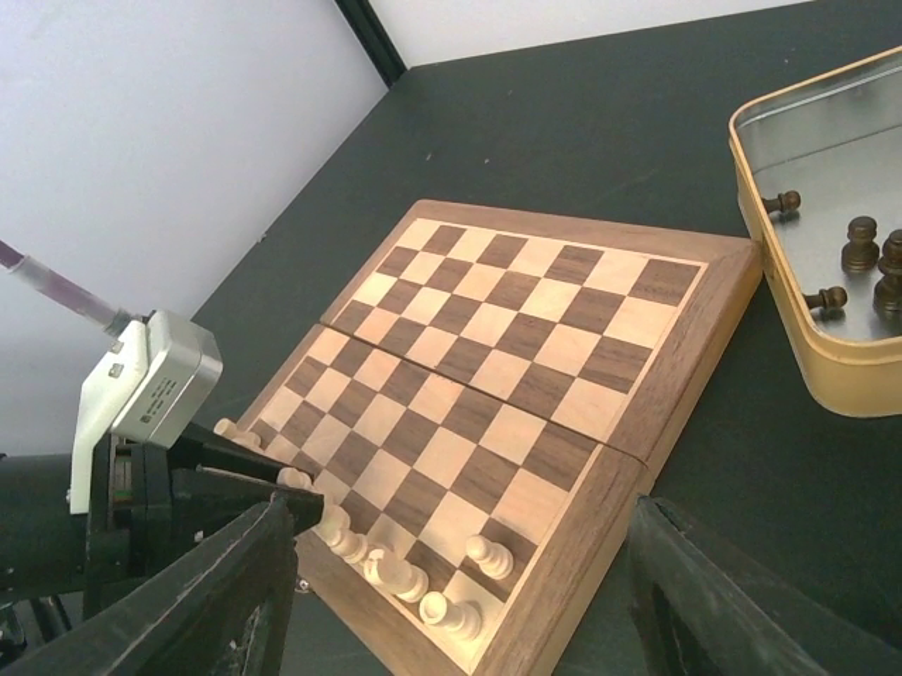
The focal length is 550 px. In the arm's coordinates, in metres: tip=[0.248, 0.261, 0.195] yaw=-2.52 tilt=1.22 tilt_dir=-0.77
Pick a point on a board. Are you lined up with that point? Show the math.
Board: at (499, 383)
Where the gripper would land if lowered straight down: below the picture
Error right in the picture ~ -0.053 m
Error up in the picture ~ 0.159 m
Picture right, in the arm's axes = (cos(yaw), sin(yaw)) = (cos(-2.52), sin(-2.52)) = (-0.813, -0.582)
Picture up, in the arm's axes = (-sin(yaw), cos(yaw)) = (0.582, -0.813)
Move = error right * picture right + error up * picture up = -0.053 * (-0.813, -0.582) + 0.159 * (0.582, -0.813) = (0.136, -0.098) m
New position = tip + move = (0.248, 0.261) + (0.136, -0.098) = (0.384, 0.163) m
Length of the move = sqrt(0.136**2 + (-0.098)**2) = 0.168 m
Lined up (within 0.02 m)? 0.168 >= 0.02, so no
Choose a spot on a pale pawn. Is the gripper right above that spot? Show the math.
Pale pawn: at (493, 556)
Where the gripper would land if lowered straight down: below the picture
Error right in the picture ~ -0.057 m
Error up in the picture ~ 0.053 m
Picture right, in the arm's axes = (cos(yaw), sin(yaw)) = (cos(-2.52), sin(-2.52)) = (-0.813, -0.582)
Picture up, in the arm's axes = (-sin(yaw), cos(yaw)) = (0.582, -0.813)
Move = error right * picture right + error up * picture up = -0.057 * (-0.813, -0.582) + 0.053 * (0.582, -0.813) = (0.077, -0.010) m
New position = tip + move = (0.248, 0.261) + (0.077, -0.010) = (0.325, 0.251) m
Length of the move = sqrt(0.077**2 + (-0.010)**2) = 0.078 m
Lined up (within 0.02 m)? 0.078 >= 0.02, so no
